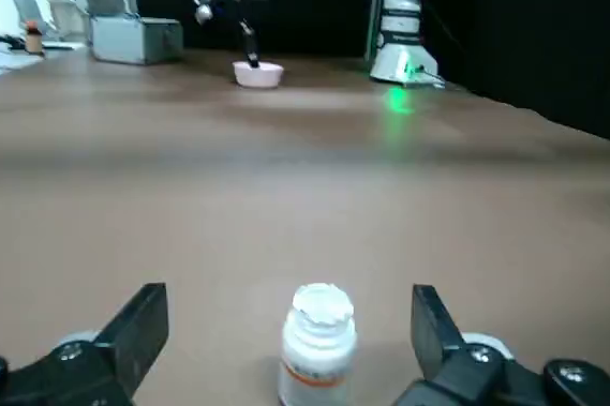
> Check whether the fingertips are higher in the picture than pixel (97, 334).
Yes
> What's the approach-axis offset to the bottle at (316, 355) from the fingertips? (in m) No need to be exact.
About 0.02 meters
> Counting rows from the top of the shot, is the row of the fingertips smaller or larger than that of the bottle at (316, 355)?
Smaller
